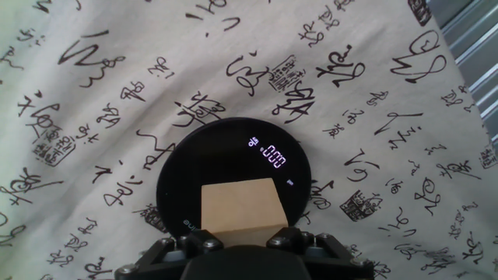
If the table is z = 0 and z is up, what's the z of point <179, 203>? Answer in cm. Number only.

1.7

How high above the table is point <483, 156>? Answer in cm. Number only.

1.7

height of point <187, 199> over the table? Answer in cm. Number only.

1.7

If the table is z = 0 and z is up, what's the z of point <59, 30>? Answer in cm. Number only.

0.0

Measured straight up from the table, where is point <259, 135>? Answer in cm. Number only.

1.6

